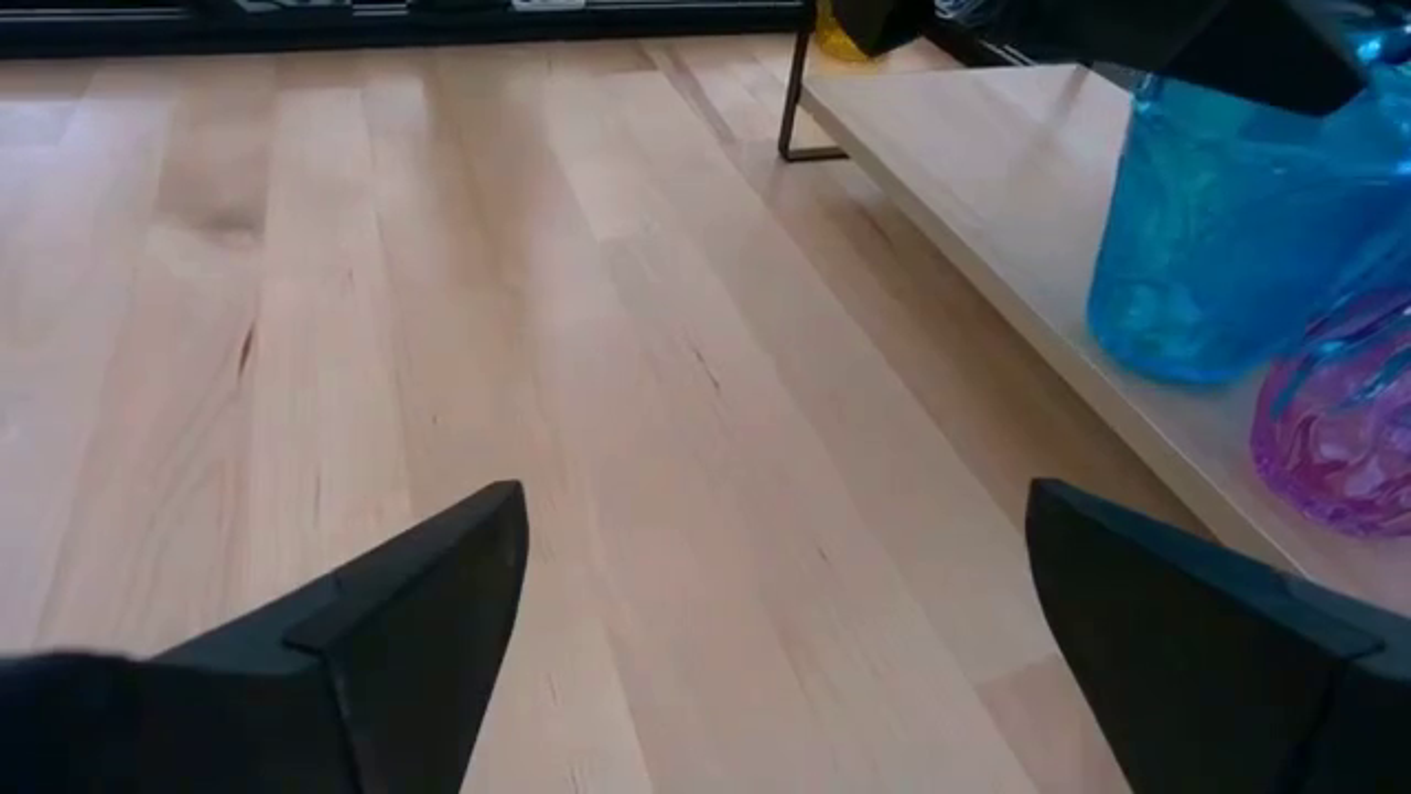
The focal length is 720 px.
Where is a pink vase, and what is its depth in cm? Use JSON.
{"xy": [1330, 440], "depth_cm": 18.5}
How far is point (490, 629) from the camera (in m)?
0.089
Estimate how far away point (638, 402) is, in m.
0.267
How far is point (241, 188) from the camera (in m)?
0.341
